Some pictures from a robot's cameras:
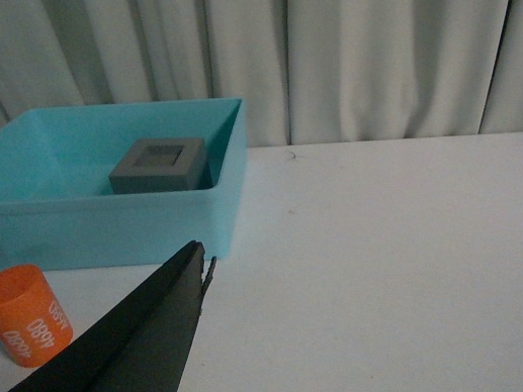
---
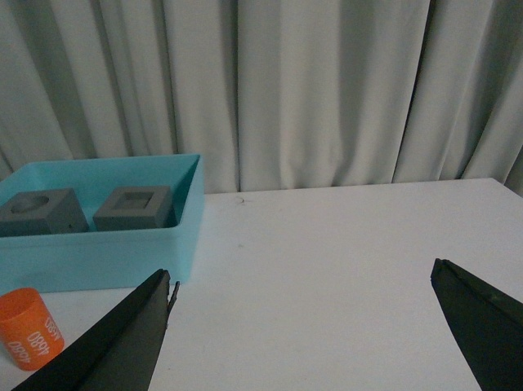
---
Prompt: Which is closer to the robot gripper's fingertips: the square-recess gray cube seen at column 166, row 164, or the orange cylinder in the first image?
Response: orange cylinder

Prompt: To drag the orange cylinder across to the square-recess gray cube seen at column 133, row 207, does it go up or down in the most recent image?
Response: up

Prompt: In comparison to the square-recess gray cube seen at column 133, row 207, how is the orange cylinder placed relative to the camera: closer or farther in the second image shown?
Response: closer

